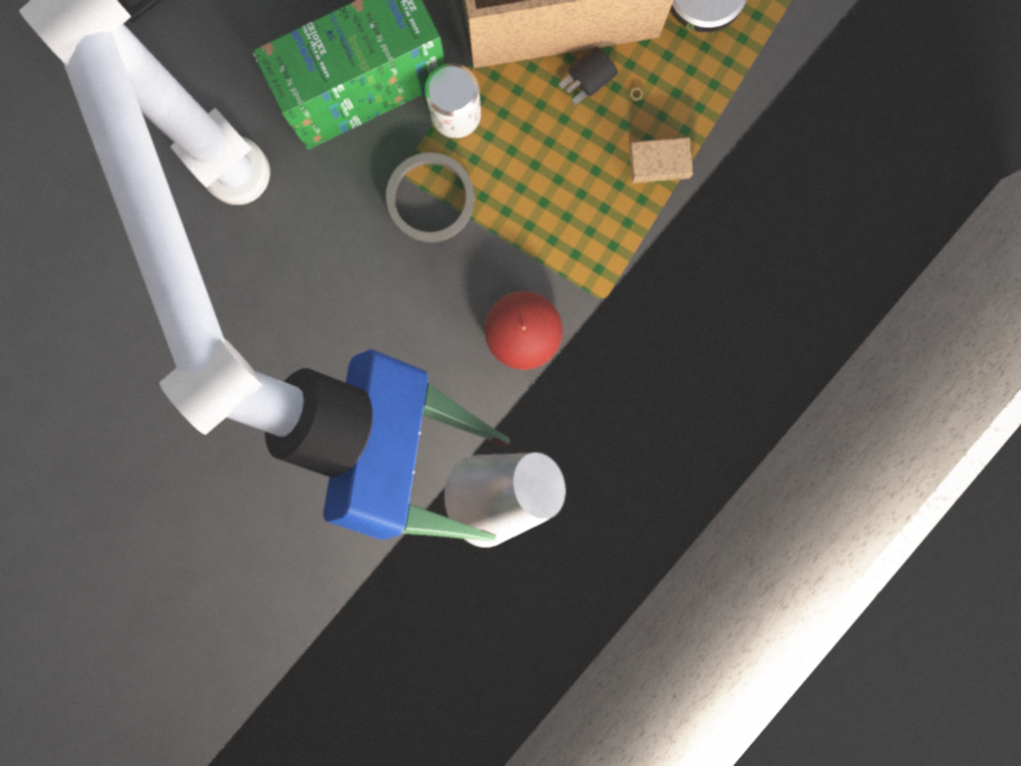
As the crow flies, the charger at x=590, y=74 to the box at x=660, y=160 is 0.12 m.
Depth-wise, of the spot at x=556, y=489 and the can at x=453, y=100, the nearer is the spot at x=556, y=489.
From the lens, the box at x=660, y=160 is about 1.79 m away.
